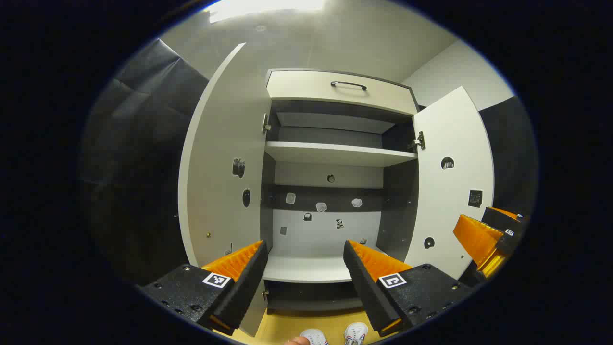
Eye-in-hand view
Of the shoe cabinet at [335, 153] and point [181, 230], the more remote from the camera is the shoe cabinet at [335, 153].
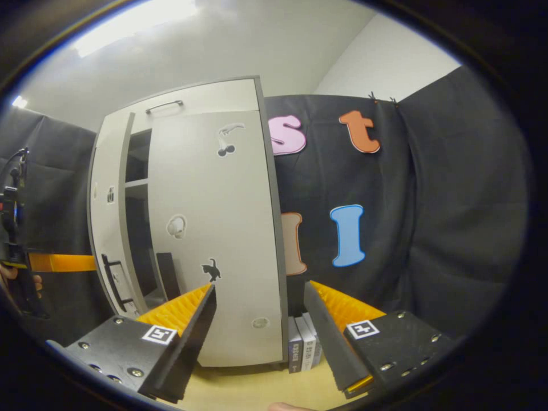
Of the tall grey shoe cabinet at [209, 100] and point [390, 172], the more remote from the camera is point [390, 172].
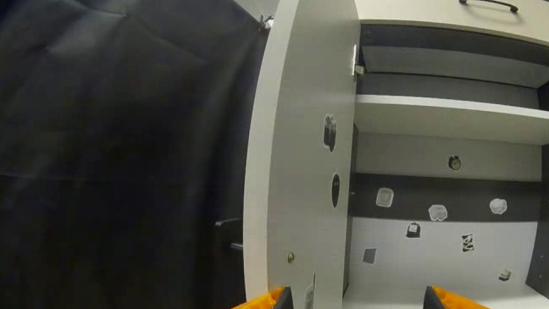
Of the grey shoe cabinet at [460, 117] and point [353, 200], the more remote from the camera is point [353, 200].
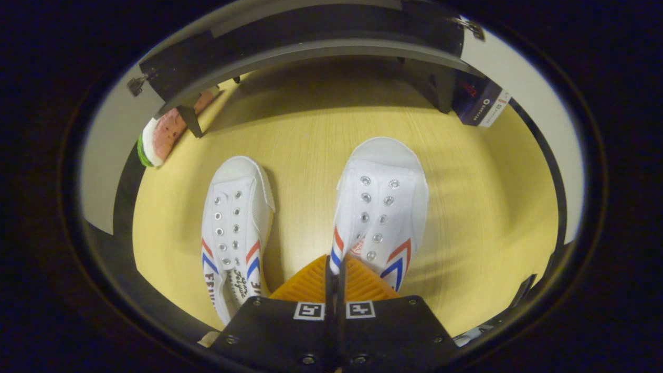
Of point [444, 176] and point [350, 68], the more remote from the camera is point [350, 68].
